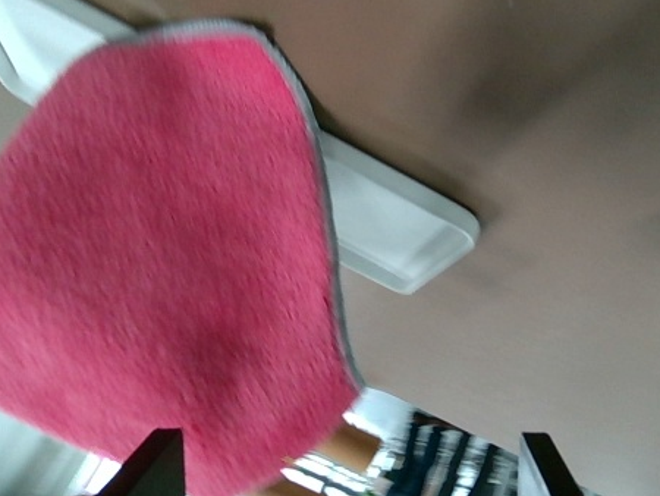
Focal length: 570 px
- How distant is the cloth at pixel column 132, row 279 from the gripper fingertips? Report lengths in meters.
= 0.092
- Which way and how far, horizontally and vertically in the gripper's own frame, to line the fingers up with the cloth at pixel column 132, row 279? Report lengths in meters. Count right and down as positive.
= -0.076, -0.042
